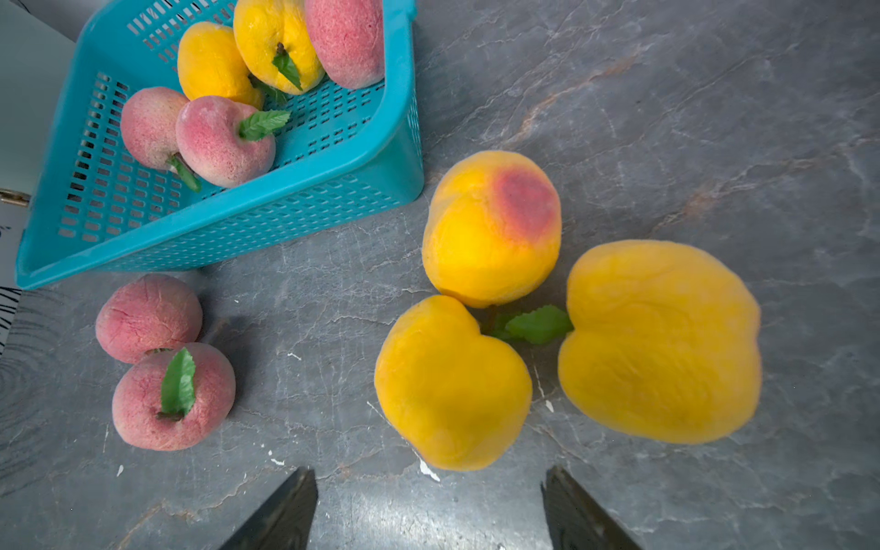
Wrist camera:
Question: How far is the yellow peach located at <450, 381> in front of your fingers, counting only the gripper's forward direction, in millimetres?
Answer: 40

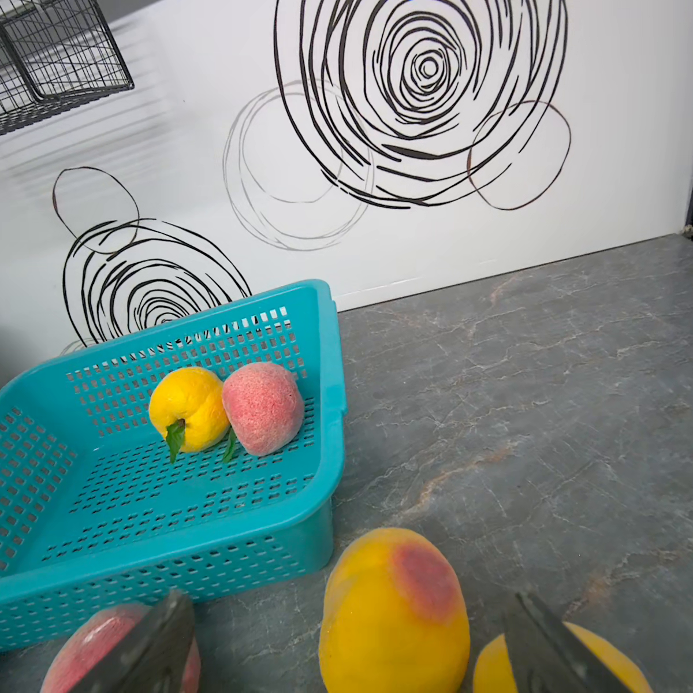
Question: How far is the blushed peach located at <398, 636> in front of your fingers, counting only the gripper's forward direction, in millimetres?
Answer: 34

